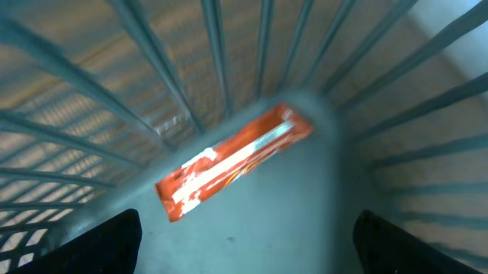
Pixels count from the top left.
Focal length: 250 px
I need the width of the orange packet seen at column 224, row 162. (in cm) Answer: about 4.2cm
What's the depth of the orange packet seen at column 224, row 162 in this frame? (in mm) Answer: about 264mm
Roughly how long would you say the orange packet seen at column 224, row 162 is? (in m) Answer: about 0.181m
